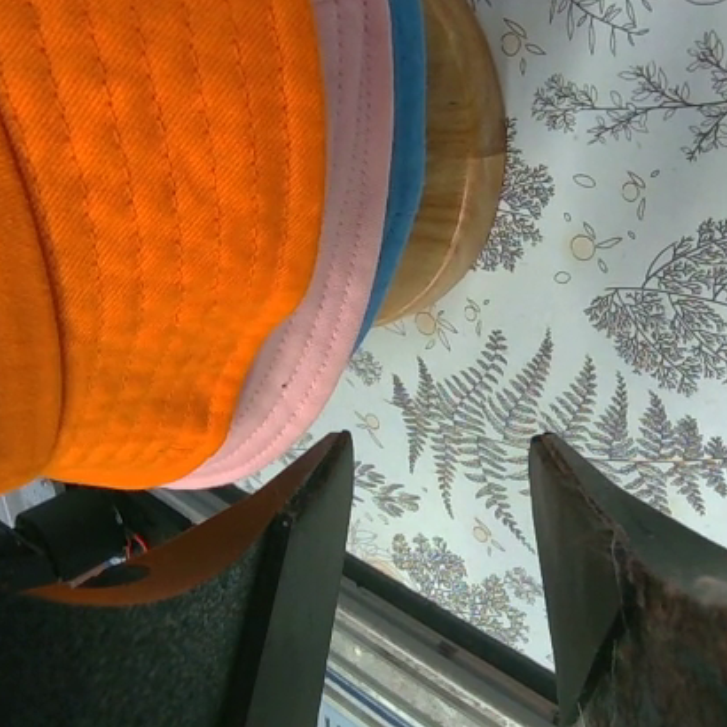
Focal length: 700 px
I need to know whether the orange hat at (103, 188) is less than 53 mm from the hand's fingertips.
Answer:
no
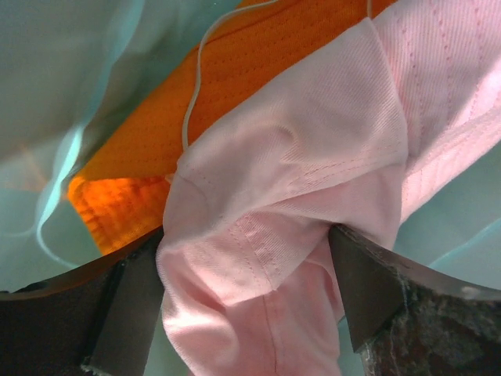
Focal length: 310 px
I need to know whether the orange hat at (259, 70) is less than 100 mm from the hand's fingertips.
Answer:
yes
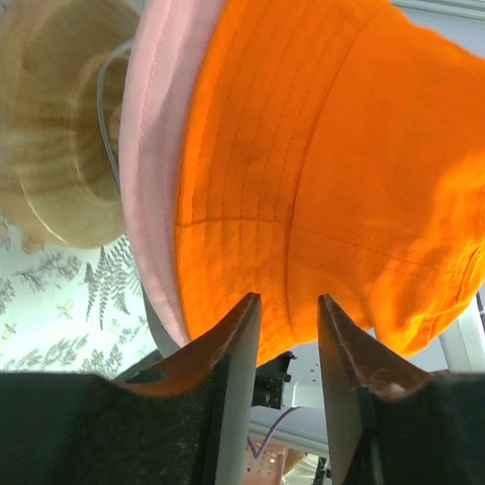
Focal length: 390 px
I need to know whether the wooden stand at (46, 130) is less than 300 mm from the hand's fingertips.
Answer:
yes
